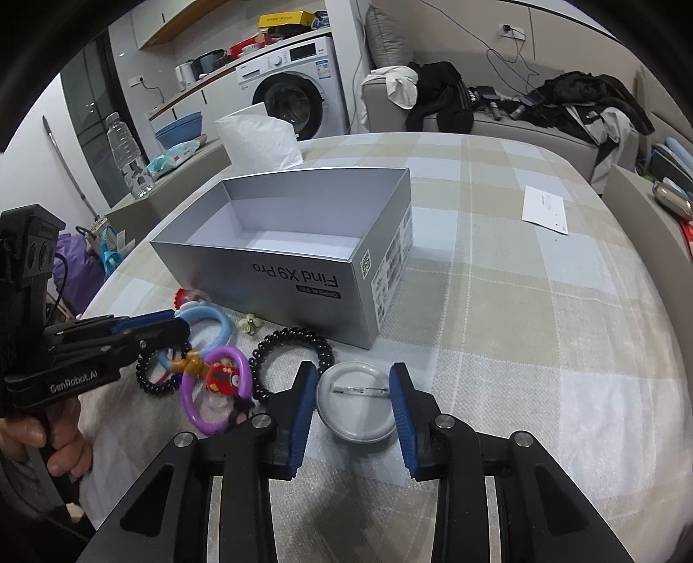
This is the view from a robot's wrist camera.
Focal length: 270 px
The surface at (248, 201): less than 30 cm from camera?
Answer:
Yes.
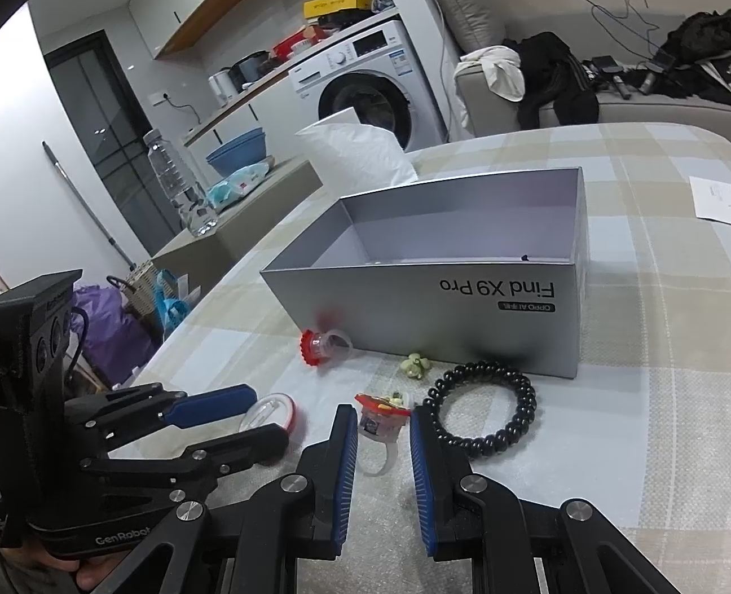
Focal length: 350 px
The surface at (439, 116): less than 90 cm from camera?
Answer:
No.
